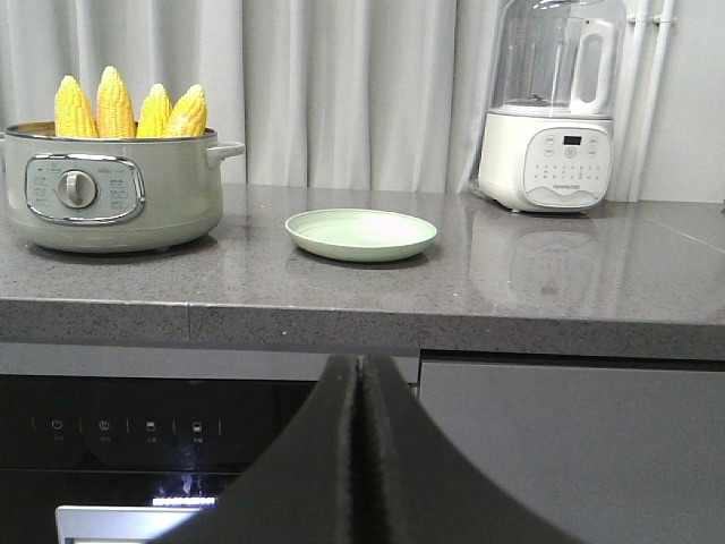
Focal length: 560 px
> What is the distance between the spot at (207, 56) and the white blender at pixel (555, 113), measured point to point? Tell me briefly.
They're about 64.3 centimeters apart.
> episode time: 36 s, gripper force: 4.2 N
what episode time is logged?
The episode time is 36 s.
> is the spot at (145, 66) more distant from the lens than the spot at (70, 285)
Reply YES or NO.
YES
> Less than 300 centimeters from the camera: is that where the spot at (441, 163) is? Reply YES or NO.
YES
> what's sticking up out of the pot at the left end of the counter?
Ears of yellow corn
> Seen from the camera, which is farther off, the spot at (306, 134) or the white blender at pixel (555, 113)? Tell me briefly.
It would be the spot at (306, 134).
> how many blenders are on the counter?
There is one blender.
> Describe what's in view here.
A kitchen counter with a pot full of corn, a shallow pale dish and a white blender on it, with a dark appliance front and a grey panel below and a blurry dark shape in the foreground.
